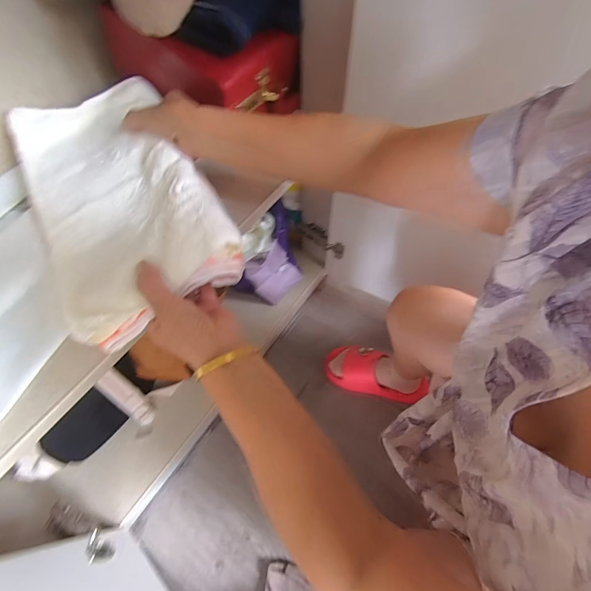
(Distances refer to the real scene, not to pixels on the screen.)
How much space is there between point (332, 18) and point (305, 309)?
0.625 m

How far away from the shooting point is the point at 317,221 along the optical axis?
0.768m

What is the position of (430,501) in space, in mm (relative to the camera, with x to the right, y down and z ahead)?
(172, 262, 425)

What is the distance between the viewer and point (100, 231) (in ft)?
1.171

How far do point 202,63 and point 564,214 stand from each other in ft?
1.328

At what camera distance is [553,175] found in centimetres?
19.4

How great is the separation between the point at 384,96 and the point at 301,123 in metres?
0.229

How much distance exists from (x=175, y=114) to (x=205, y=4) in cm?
12.2

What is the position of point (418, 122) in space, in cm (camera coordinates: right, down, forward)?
(19.3, -27.3, 50.8)

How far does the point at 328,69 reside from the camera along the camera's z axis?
486 millimetres

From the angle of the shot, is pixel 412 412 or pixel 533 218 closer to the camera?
pixel 533 218

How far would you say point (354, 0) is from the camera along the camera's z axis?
0.391 metres

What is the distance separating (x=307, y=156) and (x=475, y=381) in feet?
0.907

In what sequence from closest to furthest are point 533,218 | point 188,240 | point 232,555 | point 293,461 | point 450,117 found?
1. point 533,218
2. point 293,461
3. point 188,240
4. point 450,117
5. point 232,555

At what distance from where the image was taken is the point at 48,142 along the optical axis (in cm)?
41.4

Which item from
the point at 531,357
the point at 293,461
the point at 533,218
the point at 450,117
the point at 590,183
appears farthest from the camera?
the point at 450,117

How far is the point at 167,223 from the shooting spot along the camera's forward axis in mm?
329

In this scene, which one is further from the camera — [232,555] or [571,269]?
[232,555]

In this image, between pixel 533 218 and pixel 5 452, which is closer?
pixel 533 218

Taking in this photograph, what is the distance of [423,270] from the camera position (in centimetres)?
53.3

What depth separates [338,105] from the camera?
21.13 inches

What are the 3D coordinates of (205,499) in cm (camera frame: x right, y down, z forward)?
(-19.0, 43.1, 70.7)

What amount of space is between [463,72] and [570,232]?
35.4 centimetres
